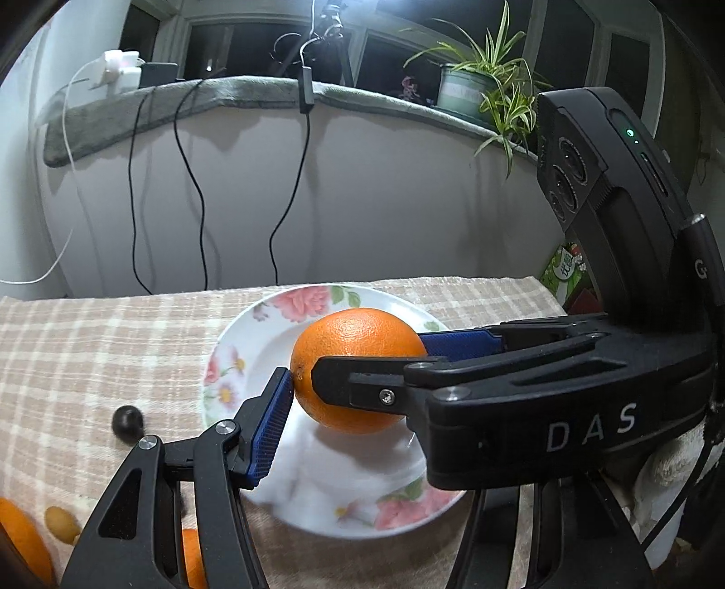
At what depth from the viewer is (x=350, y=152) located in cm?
35.6

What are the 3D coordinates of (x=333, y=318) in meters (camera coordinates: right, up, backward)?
(-0.011, -0.008, -0.126)

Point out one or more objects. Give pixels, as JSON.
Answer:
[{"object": "small dark fruit", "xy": [129, 422]}]

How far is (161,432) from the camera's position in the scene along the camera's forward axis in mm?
129

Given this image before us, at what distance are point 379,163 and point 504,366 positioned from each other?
39.2 cm

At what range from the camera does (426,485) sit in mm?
123

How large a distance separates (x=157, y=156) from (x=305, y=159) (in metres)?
0.214

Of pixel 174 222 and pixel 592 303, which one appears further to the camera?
pixel 592 303

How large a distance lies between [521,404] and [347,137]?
38.8 cm

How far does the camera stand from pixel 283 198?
37.5 cm

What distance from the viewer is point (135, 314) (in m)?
0.188

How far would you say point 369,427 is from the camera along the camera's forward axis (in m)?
0.117

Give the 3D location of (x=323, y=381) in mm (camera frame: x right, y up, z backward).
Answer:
(-12, -29, -98)

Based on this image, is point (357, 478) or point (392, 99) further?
point (392, 99)

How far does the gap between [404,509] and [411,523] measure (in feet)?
0.036

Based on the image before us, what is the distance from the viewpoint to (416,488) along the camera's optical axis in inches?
4.79

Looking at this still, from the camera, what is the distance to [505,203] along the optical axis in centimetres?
49.6

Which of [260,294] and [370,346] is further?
[260,294]
